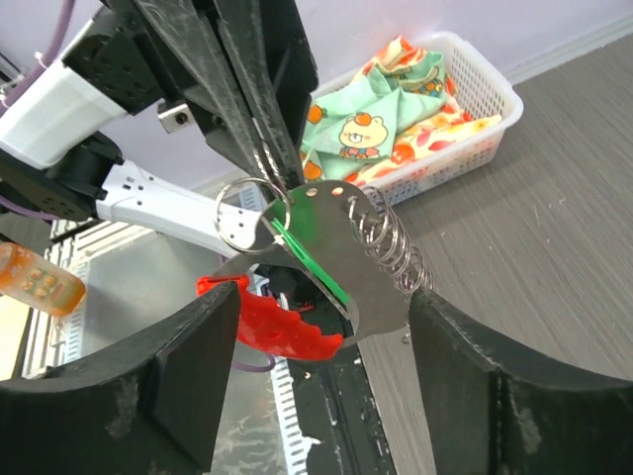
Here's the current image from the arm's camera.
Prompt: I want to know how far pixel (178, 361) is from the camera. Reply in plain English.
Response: From the viewpoint of this photo, pixel (178, 361) is 9.2 centimeters away.

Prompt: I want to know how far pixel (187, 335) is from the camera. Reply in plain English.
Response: From the viewpoint of this photo, pixel (187, 335) is 9.8 centimeters away.

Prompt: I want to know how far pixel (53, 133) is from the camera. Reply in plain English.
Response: From the viewpoint of this photo, pixel (53, 133) is 38.0 centimeters away.

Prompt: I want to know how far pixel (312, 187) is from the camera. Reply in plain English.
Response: From the viewpoint of this photo, pixel (312, 187) is 14.1 centimeters away.

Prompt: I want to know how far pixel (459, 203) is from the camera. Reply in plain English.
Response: From the viewpoint of this photo, pixel (459, 203) is 63.1 centimeters away.

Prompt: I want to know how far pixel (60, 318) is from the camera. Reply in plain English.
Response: From the viewpoint of this photo, pixel (60, 318) is 79.7 centimeters away.

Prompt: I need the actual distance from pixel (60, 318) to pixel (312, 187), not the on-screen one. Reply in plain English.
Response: In the real scene, pixel (60, 318) and pixel (312, 187) are separated by 82.3 centimeters, point to point.

